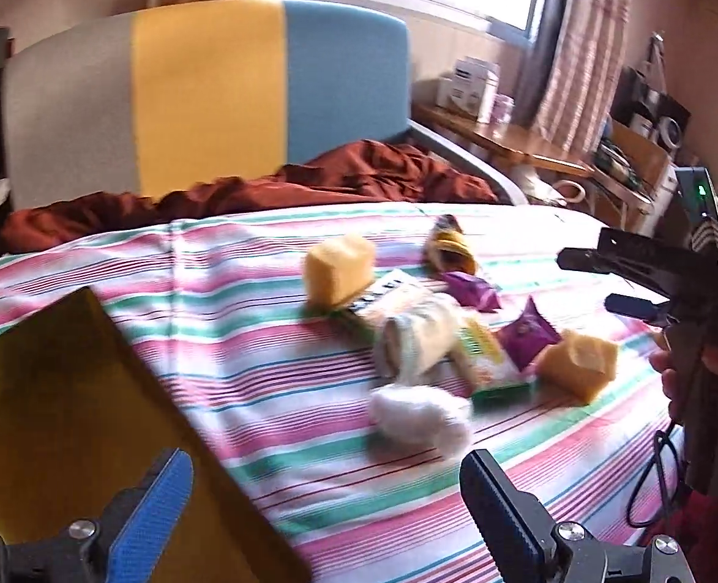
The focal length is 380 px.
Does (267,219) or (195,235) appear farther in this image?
(267,219)

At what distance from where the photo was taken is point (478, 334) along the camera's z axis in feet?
1.074

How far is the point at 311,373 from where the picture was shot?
283mm

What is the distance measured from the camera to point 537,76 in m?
1.413

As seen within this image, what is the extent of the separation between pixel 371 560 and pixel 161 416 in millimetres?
173

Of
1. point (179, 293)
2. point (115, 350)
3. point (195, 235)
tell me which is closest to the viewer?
point (115, 350)

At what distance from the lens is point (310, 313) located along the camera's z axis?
338mm

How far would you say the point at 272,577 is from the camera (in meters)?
0.162

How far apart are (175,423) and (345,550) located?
14.4 centimetres

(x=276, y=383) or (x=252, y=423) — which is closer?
(x=252, y=423)

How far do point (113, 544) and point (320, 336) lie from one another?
0.868 feet

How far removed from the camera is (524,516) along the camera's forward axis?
72 millimetres

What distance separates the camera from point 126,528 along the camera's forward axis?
5.9 cm

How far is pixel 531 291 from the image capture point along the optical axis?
1.465 ft

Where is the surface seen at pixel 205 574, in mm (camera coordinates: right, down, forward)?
(-86, 159, 155)

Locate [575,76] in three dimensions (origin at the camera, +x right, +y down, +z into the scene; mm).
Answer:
(1004, -1026, 1312)

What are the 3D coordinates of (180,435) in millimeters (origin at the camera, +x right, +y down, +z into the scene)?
(-122, 96, 222)

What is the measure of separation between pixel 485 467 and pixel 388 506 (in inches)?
5.61

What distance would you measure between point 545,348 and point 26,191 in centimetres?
111.5

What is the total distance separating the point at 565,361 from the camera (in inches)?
11.61

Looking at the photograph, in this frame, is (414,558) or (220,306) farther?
(220,306)

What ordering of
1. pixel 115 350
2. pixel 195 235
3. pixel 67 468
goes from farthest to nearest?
pixel 195 235 → pixel 115 350 → pixel 67 468

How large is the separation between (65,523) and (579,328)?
0.541 m
